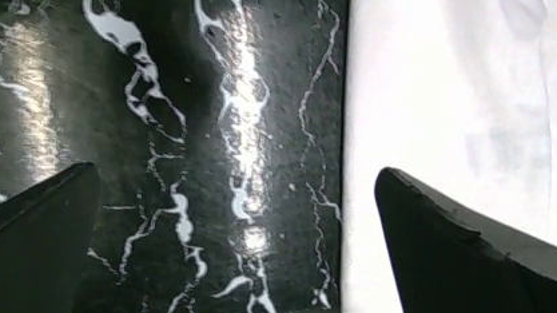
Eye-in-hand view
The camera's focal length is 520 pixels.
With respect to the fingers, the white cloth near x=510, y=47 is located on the right.
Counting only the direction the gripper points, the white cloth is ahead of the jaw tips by 14 centimeters.
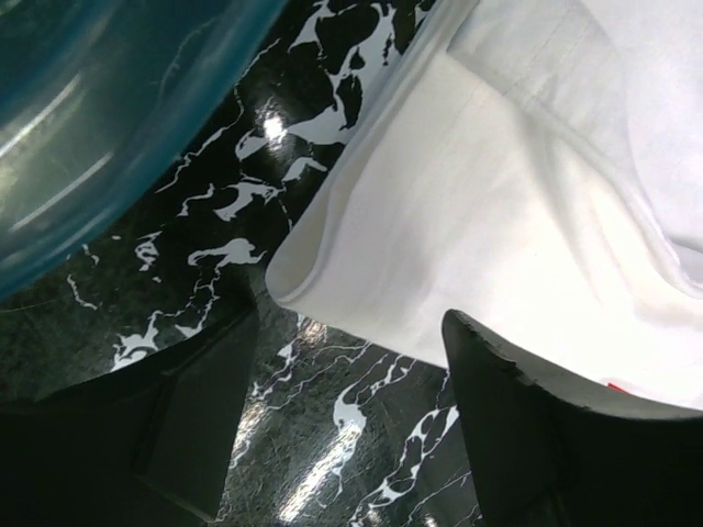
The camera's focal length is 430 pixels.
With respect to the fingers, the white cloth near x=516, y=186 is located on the right.
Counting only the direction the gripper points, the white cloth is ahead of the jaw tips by 5 centimeters.
